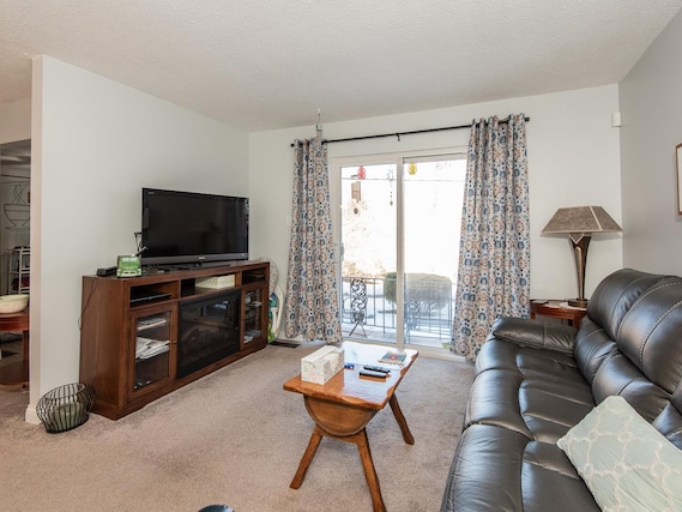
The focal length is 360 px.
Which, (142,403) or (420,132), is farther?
(420,132)

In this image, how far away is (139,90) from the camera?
3.07 meters

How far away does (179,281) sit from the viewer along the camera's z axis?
2.82 metres

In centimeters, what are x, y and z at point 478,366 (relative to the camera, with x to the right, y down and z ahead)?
(81, 65, 213)

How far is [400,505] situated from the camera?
5.32 feet

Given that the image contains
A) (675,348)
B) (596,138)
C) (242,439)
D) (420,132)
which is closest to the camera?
(675,348)

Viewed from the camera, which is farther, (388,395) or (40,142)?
(40,142)

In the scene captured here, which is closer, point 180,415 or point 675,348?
point 675,348

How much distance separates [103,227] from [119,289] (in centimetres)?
72

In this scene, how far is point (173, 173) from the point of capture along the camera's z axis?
3.41 m

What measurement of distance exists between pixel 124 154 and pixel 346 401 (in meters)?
2.68

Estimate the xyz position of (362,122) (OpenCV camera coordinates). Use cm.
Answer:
(23, -144, 390)

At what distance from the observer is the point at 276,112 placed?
3.65m

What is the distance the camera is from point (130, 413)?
247 centimetres

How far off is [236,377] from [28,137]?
2.79m

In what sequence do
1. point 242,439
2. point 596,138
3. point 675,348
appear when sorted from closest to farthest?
1. point 675,348
2. point 242,439
3. point 596,138

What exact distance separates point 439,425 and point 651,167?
2206 mm

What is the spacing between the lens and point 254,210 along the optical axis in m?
4.46

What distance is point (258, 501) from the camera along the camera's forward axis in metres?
1.65

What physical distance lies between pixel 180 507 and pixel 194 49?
8.54ft

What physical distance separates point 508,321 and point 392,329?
166 cm

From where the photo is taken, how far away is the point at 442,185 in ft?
12.1

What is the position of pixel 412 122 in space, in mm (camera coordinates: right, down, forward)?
(729, -1351, 3673)
